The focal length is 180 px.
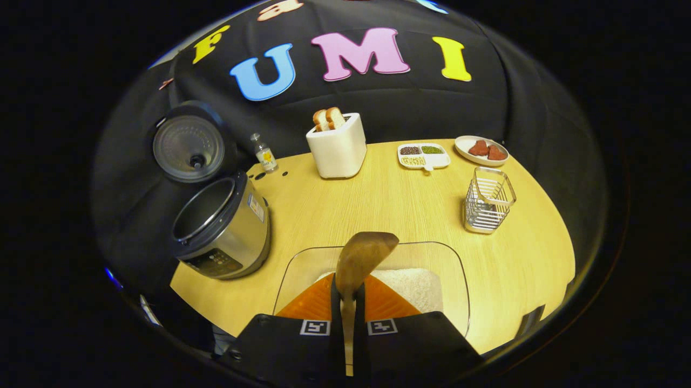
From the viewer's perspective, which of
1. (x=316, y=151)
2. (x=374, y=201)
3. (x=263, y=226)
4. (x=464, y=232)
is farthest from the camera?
(x=316, y=151)

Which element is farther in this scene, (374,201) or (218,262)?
(374,201)

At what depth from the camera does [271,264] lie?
1.042ft

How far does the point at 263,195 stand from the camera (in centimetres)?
56.5

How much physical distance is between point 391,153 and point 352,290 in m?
0.55

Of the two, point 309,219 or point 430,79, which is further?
point 430,79

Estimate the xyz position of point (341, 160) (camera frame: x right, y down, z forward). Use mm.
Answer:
(-14, -118, 463)

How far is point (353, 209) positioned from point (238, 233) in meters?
0.26

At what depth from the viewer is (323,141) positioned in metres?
0.42

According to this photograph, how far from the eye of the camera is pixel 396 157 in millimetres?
550

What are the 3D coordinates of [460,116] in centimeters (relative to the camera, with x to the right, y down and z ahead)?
(53.5, -44.1, 60.3)

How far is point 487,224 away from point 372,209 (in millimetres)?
252

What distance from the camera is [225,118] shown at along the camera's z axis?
615mm

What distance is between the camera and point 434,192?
0.38m

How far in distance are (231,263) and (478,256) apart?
44.4 cm

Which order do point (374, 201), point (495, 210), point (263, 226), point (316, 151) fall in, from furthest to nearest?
point (316, 151) → point (374, 201) → point (263, 226) → point (495, 210)

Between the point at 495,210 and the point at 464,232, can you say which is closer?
the point at 495,210

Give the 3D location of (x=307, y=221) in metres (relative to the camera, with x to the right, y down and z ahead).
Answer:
(-0.094, 0.062, 0.405)

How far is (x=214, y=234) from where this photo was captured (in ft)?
0.70

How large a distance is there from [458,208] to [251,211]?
41.9 cm

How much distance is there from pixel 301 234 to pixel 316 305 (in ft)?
0.98

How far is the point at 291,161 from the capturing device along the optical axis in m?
0.72

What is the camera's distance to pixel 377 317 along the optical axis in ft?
0.24
